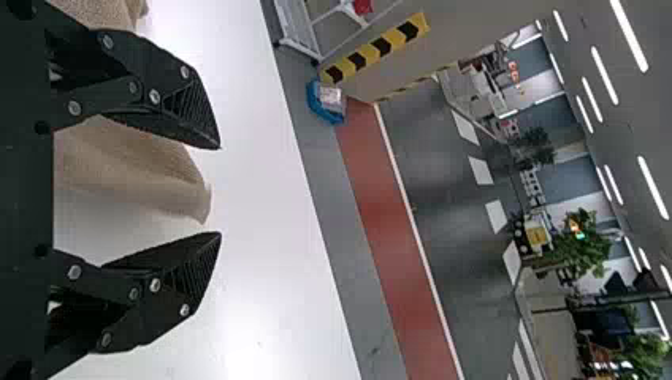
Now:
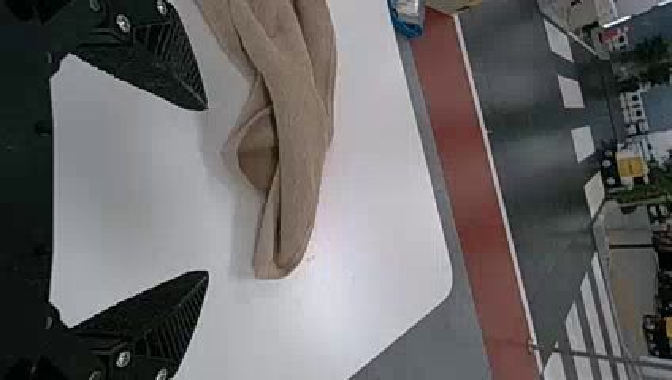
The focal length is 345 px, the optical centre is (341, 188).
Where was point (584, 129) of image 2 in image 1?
[495, 202]
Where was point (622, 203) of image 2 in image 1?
[535, 269]
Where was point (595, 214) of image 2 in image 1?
[515, 281]
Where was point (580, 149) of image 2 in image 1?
[495, 221]
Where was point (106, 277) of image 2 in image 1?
out of view
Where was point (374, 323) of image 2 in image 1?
out of view
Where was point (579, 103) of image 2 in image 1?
[488, 180]
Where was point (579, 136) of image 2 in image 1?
[492, 210]
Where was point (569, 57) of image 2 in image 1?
[476, 141]
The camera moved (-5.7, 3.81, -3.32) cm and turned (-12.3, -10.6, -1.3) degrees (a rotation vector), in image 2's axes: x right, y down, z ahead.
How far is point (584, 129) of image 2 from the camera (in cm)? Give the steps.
In image 1: (495, 202)
Lens distortion: small
Corrected for the turn = (495, 202) rotated by (12.3, 10.6, 1.3) degrees = (583, 129)
Shift in x = 583 - 584 = -1 px, too small to triangulate
Depth: about 647.6 cm
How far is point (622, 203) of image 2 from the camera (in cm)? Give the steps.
In image 1: (535, 269)
Lens distortion: small
Corrected for the turn = (535, 269) rotated by (12.3, 10.6, 1.3) degrees = (621, 204)
Shift in x = 621 - 622 = -1 px, too small to triangulate
Depth: about 686.1 cm
